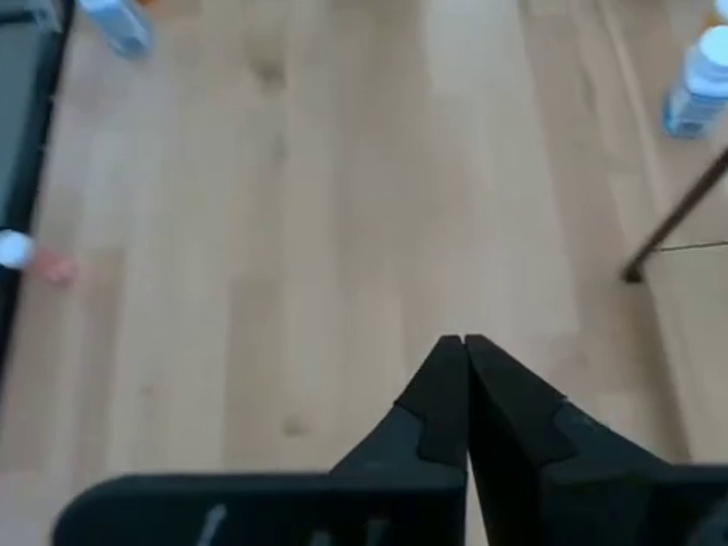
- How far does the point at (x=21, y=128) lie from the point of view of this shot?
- 54.5 centimeters
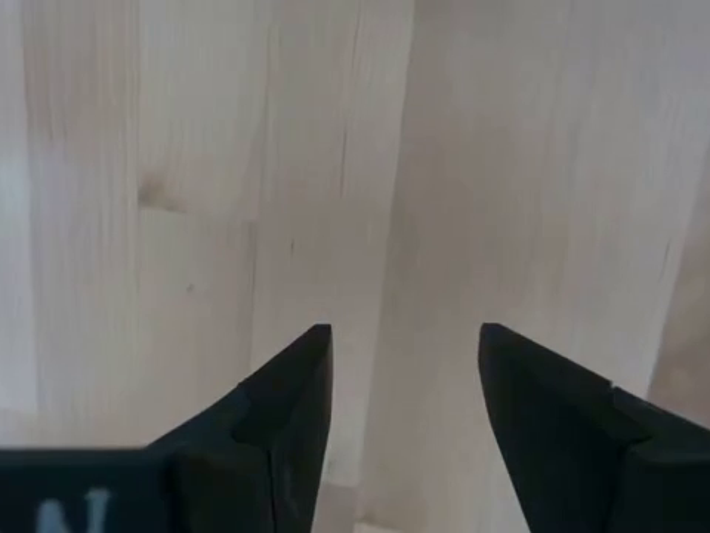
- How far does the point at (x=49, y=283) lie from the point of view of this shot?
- 18.7 centimeters
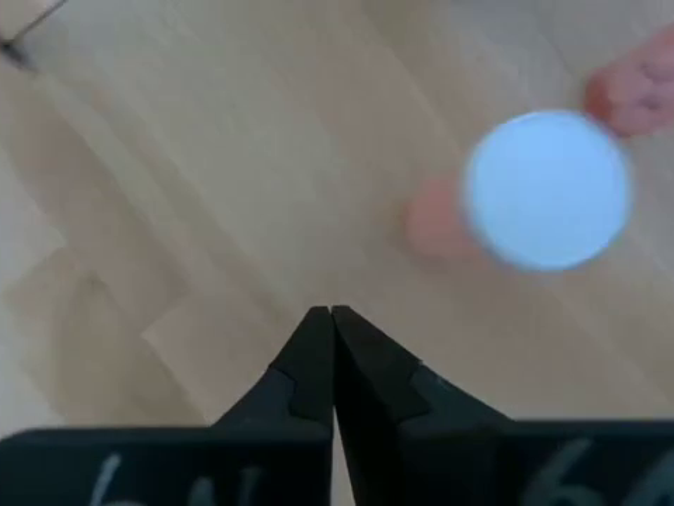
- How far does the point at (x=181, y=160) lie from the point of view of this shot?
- 13.3 centimeters
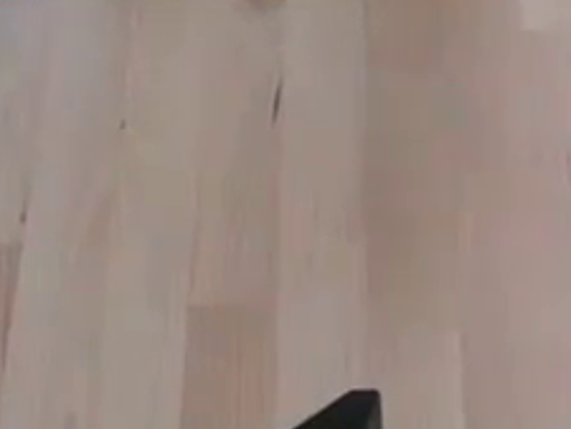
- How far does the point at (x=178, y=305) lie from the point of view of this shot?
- 45.1 centimeters
